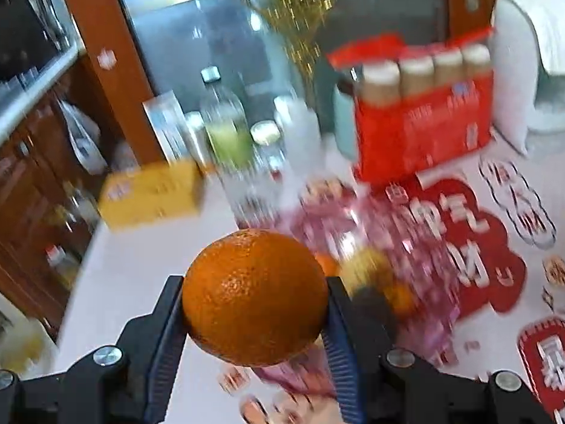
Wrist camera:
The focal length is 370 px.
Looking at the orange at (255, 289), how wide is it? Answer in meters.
0.042 meters

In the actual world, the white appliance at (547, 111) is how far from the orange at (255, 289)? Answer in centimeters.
64.7 centimeters

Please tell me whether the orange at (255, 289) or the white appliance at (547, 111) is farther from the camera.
The white appliance

